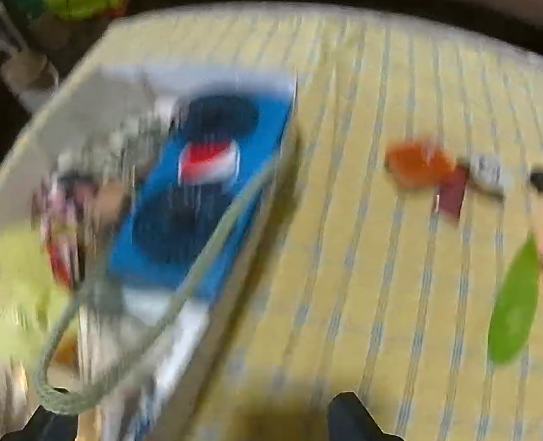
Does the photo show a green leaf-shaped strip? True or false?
True
